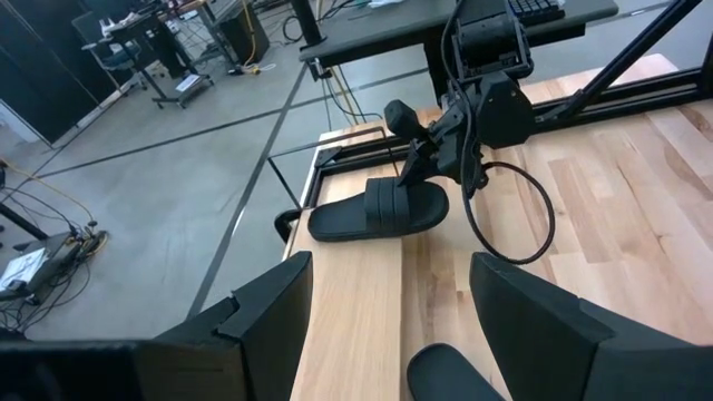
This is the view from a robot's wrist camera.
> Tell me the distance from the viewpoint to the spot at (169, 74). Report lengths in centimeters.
About 431.5 centimeters from the camera.
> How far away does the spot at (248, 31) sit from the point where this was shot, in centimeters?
The spot at (248, 31) sits about 423.5 centimeters away.
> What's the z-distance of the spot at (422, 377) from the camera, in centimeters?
Roughly 42.6 centimeters from the viewpoint.
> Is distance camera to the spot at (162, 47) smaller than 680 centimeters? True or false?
true
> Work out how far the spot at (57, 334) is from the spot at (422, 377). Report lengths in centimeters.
About 257.6 centimeters.
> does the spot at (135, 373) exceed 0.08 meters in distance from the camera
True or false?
false
